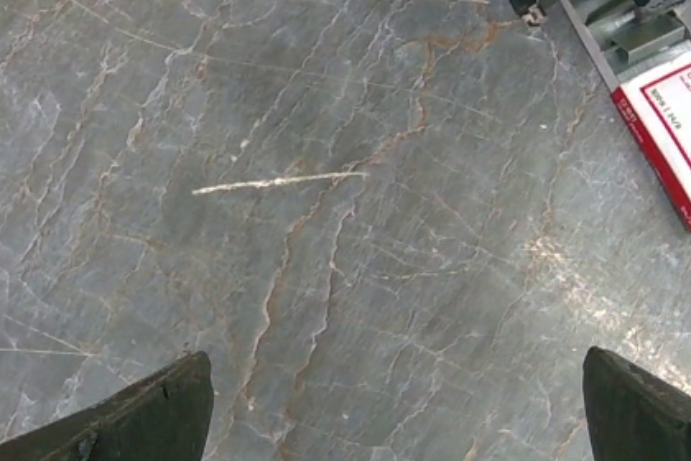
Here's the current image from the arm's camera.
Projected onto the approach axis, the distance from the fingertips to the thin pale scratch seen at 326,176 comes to 12.0 cm.
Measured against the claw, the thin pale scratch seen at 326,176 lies left.
